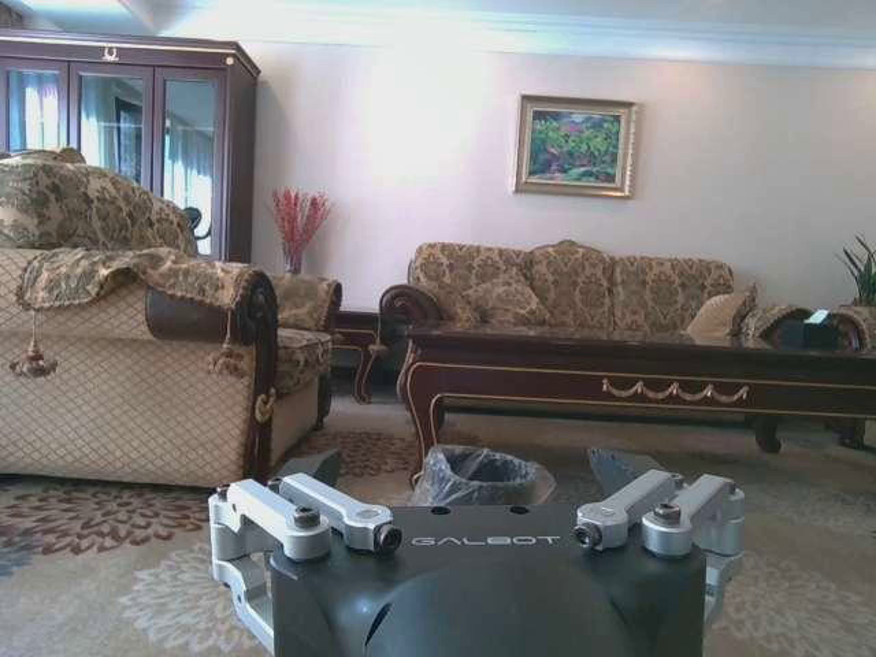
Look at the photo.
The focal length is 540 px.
1. How far back from the lens is the framed landscape painting in feet? Roughly is fine. Digits only.
12
2. Does the width of the framed landscape painting exceed 2 feet? Return a boolean.
true
